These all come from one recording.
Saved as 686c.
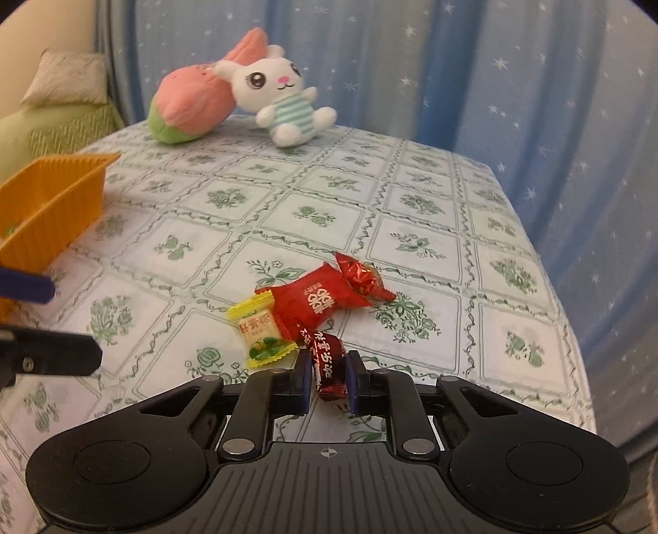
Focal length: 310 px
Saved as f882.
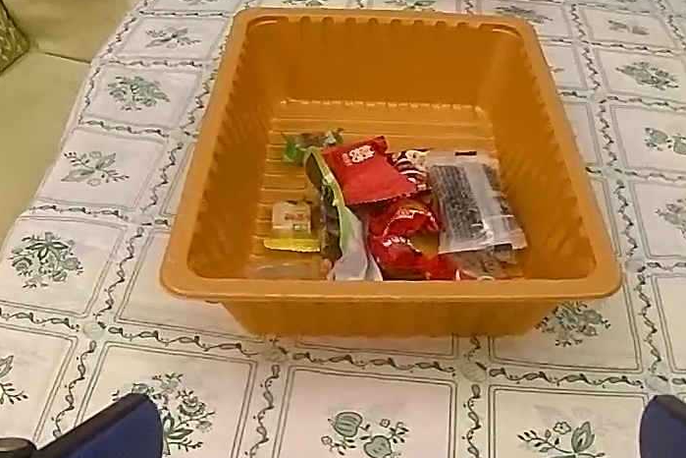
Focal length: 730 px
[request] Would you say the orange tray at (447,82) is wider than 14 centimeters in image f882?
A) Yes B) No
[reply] A) Yes
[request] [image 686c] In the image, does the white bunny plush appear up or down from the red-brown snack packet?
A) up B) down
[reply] A) up
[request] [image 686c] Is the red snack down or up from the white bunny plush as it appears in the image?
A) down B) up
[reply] A) down
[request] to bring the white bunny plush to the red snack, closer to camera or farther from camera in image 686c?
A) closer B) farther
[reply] A) closer
